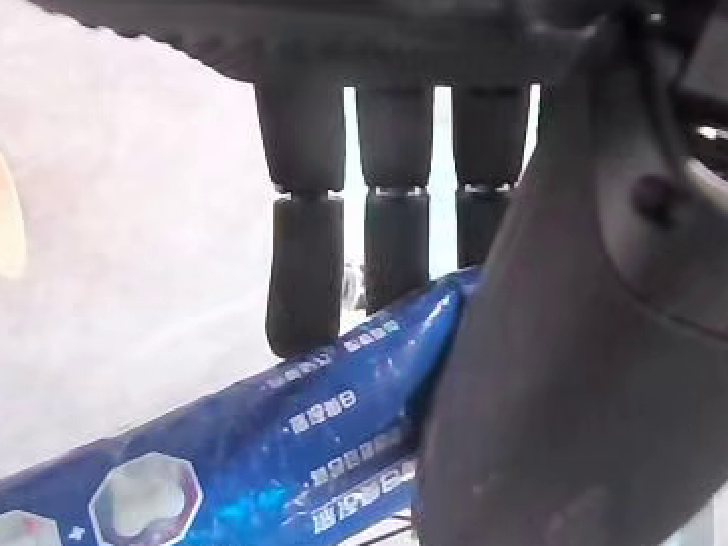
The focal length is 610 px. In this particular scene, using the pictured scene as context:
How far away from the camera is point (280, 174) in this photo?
133mm

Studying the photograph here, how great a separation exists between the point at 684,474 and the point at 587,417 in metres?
0.015

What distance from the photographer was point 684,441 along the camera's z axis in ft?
0.212

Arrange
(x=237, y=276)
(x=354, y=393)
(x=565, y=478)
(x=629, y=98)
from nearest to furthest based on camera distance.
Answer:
(x=629, y=98), (x=565, y=478), (x=354, y=393), (x=237, y=276)

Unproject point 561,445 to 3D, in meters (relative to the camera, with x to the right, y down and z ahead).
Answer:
(0.023, 0.020, 0.069)

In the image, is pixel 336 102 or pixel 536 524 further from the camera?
pixel 336 102

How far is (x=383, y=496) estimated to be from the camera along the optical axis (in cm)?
9.9

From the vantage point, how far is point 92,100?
370 mm

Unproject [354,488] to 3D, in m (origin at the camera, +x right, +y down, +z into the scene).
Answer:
(-0.001, 0.032, 0.096)

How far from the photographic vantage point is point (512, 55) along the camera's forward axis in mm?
64

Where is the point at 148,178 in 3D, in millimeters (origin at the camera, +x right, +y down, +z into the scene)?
(-129, -59, 396)

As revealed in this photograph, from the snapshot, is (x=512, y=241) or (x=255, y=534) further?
(x=255, y=534)

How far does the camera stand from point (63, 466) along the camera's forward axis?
0.092m

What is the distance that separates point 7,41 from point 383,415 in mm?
346

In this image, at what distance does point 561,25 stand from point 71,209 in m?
0.386

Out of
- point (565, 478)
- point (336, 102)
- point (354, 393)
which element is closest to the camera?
point (565, 478)

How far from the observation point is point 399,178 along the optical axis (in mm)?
138

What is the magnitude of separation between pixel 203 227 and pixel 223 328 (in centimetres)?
7.6

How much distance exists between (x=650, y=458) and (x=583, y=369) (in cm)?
1.5

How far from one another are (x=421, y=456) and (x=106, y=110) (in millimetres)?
345

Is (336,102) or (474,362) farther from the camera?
(336,102)

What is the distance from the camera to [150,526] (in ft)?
0.288

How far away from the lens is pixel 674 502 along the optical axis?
7.2 centimetres
